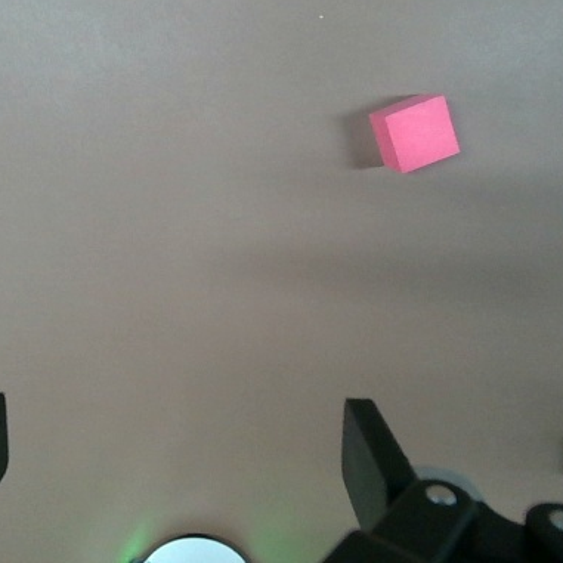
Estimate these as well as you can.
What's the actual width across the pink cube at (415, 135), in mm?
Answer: Approx. 70 mm.
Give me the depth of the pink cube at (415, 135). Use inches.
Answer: Approx. 21.7 in.
